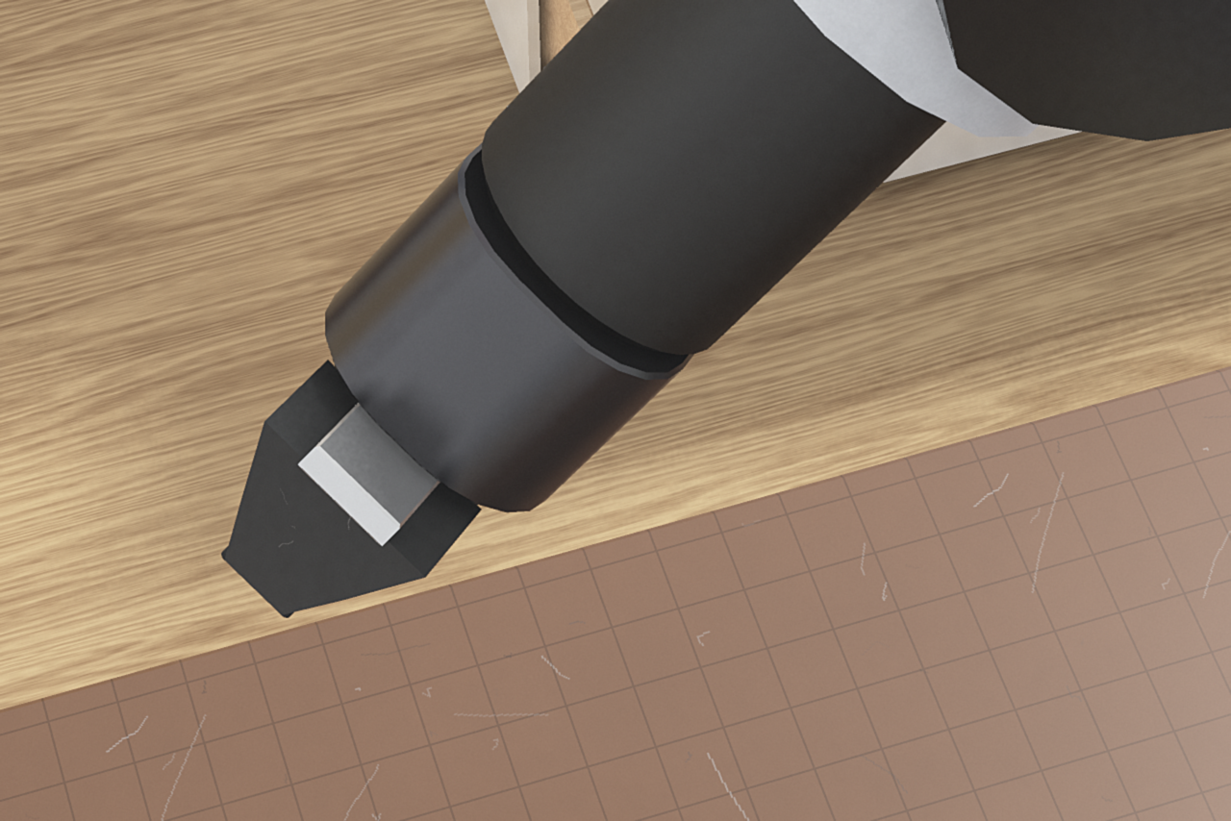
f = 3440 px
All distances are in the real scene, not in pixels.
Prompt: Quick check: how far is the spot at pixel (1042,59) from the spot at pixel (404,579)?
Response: Approx. 15.1cm.

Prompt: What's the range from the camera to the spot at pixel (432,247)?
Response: Approx. 60.3cm.

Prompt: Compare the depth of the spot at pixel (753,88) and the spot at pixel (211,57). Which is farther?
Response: The spot at pixel (211,57).

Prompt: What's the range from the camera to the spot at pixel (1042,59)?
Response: Approx. 54.1cm.

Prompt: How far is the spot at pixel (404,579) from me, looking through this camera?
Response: Approx. 60.8cm.

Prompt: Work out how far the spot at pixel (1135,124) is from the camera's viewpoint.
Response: Approx. 56.1cm.

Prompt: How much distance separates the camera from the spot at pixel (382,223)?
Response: Approx. 173.5cm.

